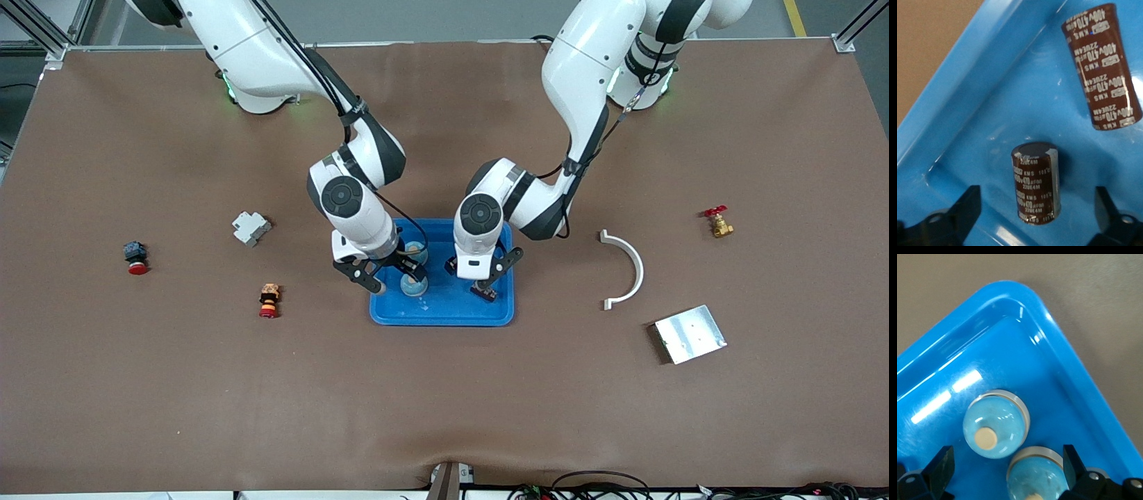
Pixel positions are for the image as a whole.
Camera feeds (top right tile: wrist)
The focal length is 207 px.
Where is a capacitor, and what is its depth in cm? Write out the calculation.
Pixel: (1035, 182)
Edges: (1033, 142), (1041, 225)
Apparent size = sqrt((1041 - 1033)**2 + (225 - 142)**2) = 83 px
True size ~ 5.2 cm
Depth = focal length * true size / apparent size = 207 * 5.2 / 83 = 13.0 cm
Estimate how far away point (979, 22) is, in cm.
10.0
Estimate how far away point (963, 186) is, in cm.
16.2
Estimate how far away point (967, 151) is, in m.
0.153
